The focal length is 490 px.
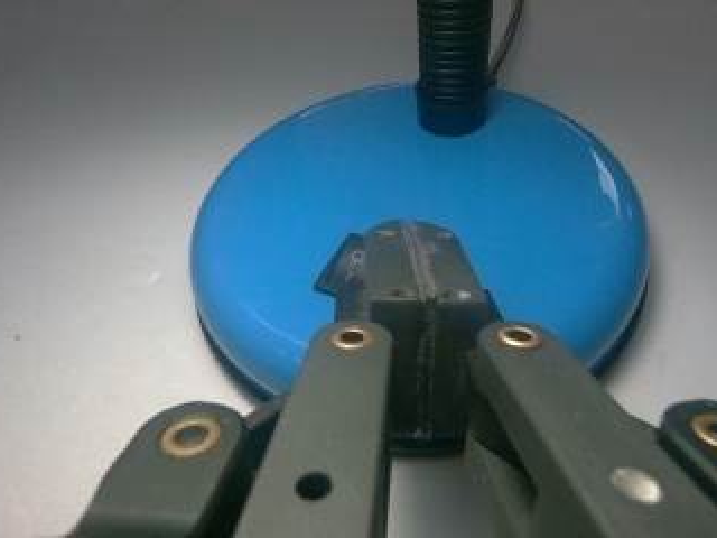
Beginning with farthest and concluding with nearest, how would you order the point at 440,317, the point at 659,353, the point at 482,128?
1. the point at 482,128
2. the point at 659,353
3. the point at 440,317

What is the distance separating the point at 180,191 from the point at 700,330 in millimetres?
185

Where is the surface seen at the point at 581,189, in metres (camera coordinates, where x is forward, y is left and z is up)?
(0.138, -0.064, 0.023)

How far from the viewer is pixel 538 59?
0.231 m

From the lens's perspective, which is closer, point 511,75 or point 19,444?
point 19,444

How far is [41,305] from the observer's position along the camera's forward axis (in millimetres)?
165

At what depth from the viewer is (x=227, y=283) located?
131 millimetres

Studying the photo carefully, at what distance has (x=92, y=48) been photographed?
0.990ft

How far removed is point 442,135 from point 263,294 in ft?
0.260

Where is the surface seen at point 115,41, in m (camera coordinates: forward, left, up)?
(0.305, 0.151, 0.142)

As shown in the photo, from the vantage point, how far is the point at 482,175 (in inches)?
5.72

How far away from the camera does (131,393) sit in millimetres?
139

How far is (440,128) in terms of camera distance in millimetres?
158

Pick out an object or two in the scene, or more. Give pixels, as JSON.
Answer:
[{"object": "black rocker switch", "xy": [346, 267]}]

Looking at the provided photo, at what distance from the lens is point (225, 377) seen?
13.9cm

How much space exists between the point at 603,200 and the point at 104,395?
151 mm

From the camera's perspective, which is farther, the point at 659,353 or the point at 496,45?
the point at 496,45

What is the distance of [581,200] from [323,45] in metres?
0.186
